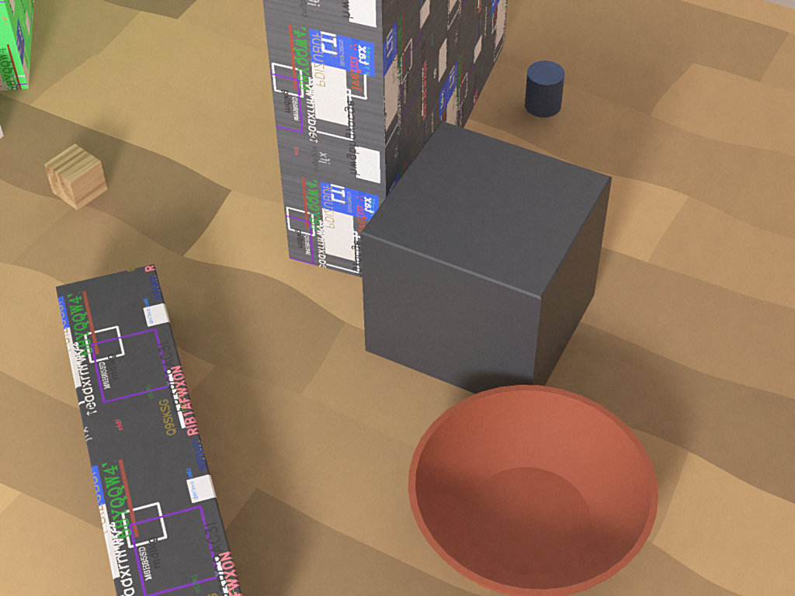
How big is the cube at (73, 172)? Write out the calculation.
Real size ~ 2.9 cm
Opposite edges: (60, 153), (91, 199)
Size in the image = sqrt((91 - 60)**2 + (199 - 153)**2) = 55 px
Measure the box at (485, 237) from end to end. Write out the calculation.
Real size ~ 11.3 cm
Opposite edges: (439, 379), (516, 145)
Size in the image = sqrt((516 - 439)**2 + (379 - 145)**2) = 246 px
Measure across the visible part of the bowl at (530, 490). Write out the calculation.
Real size ~ 10.2 cm
Opposite edges: (408, 490), (657, 490)
Size in the image = 657 - 408 = 249 px
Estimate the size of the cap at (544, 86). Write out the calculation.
Real size ~ 3.0 cm
Opposite edges: (542, 116), (546, 61)
Size in the image = sqrt((546 - 542)**2 + (116 - 61)**2) = 55 px
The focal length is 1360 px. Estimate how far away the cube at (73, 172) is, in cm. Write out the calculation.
Depth = focal length * real size / size in the image = 1360 * 2.9 / 55 = 71.7 cm
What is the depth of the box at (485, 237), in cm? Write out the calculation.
Depth = focal length * real size / size in the image = 1360 * 11.3 / 246 = 62.5 cm
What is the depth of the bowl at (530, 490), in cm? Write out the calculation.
Depth = focal length * real size / size in the image = 1360 * 10.2 / 249 = 55.7 cm
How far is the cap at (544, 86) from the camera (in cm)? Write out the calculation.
Depth = focal length * real size / size in the image = 1360 * 3.0 / 55 = 74.2 cm
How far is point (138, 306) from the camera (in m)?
0.62
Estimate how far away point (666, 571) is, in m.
0.57
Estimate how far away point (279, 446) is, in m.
0.61
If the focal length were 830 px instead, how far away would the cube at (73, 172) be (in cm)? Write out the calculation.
Depth = focal length * real size / size in the image = 830 * 2.9 / 55 = 43.8 cm
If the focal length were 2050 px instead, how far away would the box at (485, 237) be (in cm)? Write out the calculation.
Depth = focal length * real size / size in the image = 2050 * 11.3 / 246 = 94.2 cm
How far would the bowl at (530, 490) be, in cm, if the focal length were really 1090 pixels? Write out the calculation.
Depth = focal length * real size / size in the image = 1090 * 10.2 / 249 = 44.7 cm
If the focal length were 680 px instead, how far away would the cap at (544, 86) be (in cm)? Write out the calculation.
Depth = focal length * real size / size in the image = 680 * 3.0 / 55 = 37.1 cm
